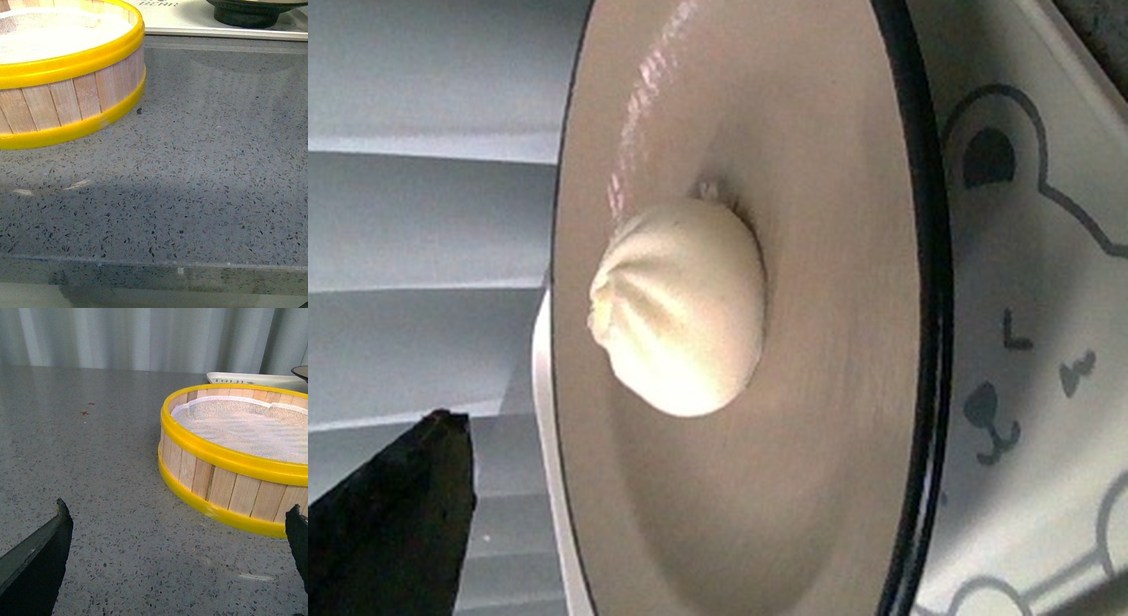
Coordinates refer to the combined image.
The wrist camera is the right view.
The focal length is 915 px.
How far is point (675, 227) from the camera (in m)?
0.23
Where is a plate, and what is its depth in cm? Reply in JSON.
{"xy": [790, 431], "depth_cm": 21.9}
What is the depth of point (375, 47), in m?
0.40
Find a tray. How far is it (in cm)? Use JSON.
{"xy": [1087, 431], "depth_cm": 16.5}
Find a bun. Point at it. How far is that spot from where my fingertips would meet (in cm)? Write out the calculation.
Where the fingertips would meet: pixel (816, 439), depth ~ 10.0 cm
Bun: pixel (680, 308), depth ~ 21.9 cm
Ahead = object depth - fingertip depth = 21.9 - 10.0 = 11.9 cm
Right of the fingertips ~ -2.3 cm
Down from the fingertips ~ -0.5 cm
Distance = sqrt(ahead**2 + right**2 + down**2) = sqrt(11.9**2 + (-2.3)**2 + (-0.5)**2) = 12.1 cm
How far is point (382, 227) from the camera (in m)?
0.50
